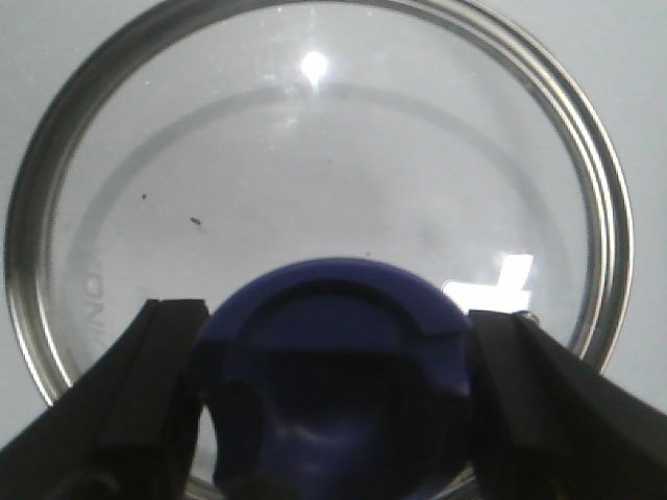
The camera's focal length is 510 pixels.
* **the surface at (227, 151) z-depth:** 6 inches
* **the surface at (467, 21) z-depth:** 6 inches
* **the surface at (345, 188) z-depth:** 6 inches
